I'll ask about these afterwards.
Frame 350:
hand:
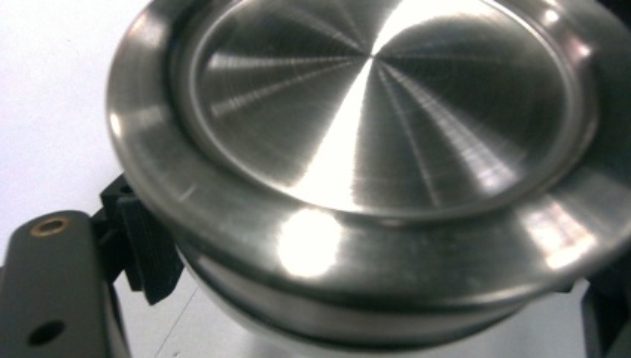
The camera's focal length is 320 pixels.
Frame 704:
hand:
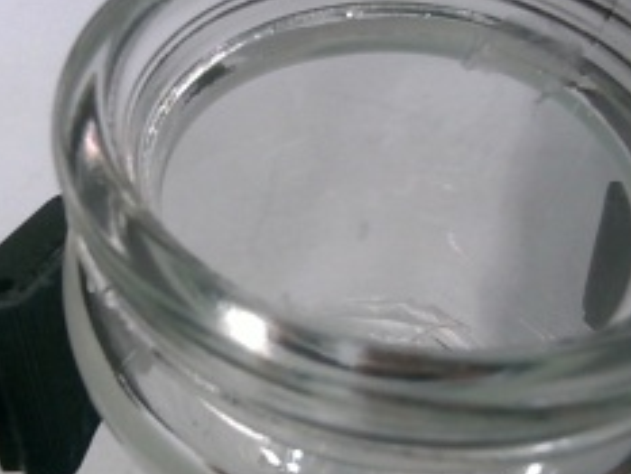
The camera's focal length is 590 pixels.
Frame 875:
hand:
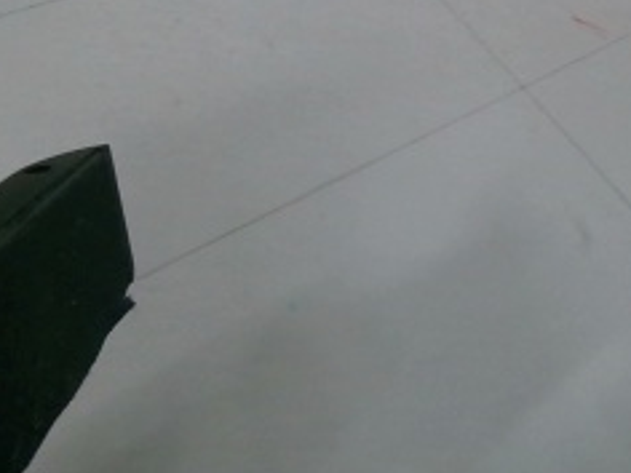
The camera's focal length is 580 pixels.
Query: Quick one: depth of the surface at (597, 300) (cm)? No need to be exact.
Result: 14 centimeters
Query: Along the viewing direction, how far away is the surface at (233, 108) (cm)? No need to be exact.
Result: 16 centimeters
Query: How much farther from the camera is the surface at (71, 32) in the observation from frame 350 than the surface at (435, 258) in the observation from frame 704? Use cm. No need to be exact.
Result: 7 centimeters
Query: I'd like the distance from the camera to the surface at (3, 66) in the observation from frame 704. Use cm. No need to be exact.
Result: 29 centimeters
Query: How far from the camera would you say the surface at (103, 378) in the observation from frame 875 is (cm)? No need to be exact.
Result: 13 centimeters
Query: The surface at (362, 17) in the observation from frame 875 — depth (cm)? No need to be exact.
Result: 18 centimeters
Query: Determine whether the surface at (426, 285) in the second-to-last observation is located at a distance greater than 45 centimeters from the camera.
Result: No
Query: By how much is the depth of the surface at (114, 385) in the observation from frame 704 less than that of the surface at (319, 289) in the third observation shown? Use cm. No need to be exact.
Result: 6 centimeters
